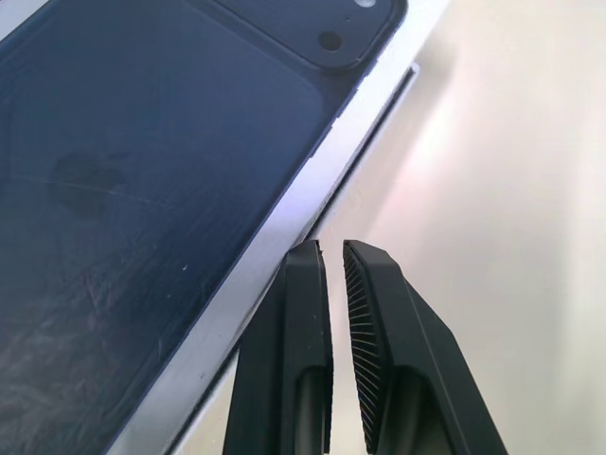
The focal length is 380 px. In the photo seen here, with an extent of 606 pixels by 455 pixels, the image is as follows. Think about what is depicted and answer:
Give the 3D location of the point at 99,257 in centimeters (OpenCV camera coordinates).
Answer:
(-4.6, 0.7, 8.6)

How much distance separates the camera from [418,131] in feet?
0.49

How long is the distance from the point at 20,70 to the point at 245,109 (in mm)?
58

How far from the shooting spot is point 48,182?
3.48 inches

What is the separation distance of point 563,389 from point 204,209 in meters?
0.14

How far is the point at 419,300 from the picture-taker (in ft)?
0.24

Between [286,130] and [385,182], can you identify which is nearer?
[286,130]

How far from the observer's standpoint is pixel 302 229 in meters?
0.10

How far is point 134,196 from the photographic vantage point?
9.1 cm

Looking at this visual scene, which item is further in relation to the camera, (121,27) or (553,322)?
(553,322)

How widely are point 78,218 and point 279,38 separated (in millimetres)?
74

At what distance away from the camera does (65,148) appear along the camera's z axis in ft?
0.30

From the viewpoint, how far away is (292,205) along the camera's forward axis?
0.315ft

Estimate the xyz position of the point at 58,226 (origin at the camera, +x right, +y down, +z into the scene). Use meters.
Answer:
(-0.056, 0.000, 0.087)

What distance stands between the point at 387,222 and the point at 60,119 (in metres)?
0.11

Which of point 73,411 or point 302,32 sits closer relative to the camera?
point 73,411

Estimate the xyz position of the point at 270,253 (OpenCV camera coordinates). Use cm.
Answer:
(-0.7, 0.7, 9.3)

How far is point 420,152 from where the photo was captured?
0.15m

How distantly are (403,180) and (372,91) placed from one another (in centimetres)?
4.8

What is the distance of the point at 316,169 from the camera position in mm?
100
